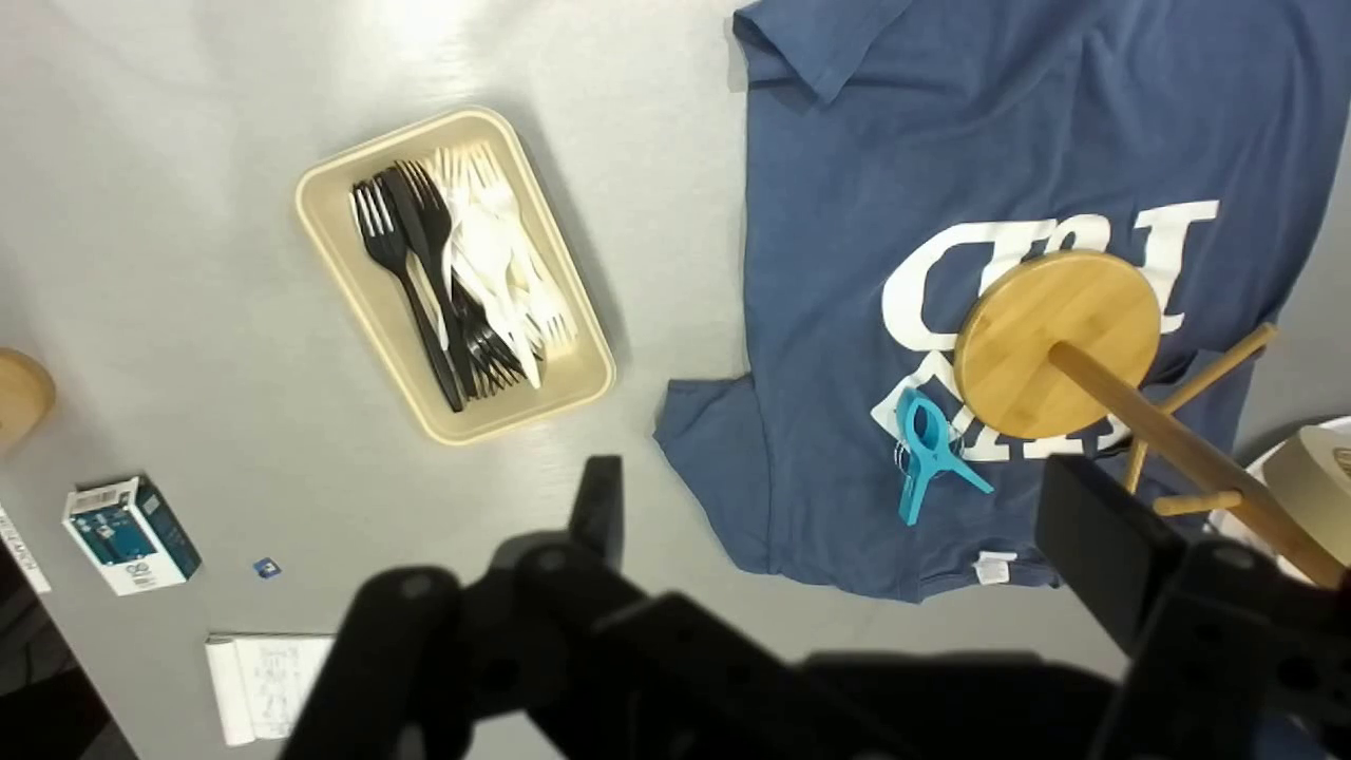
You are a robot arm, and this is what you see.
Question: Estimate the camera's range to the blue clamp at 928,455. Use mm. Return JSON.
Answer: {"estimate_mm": 668}

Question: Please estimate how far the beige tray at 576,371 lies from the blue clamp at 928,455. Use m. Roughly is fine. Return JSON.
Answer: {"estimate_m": 0.31}

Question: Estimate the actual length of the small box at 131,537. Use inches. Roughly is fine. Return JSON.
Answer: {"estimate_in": 4}

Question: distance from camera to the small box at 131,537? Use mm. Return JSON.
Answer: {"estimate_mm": 642}

